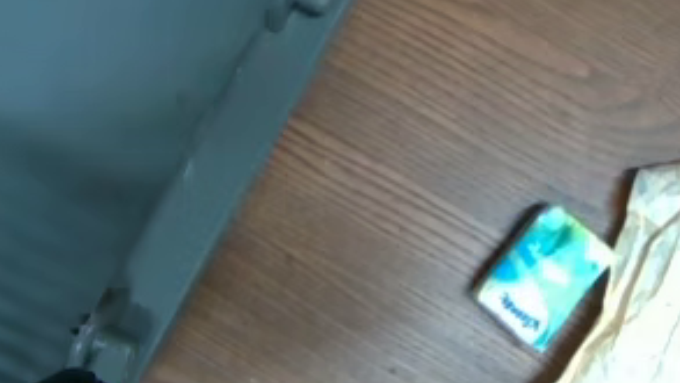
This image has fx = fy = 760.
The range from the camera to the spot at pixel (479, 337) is 456 millimeters.
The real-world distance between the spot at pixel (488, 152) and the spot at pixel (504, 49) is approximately 67 millimeters.
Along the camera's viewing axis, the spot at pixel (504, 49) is 469 millimeters out.
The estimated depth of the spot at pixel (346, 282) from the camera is 461 millimeters.
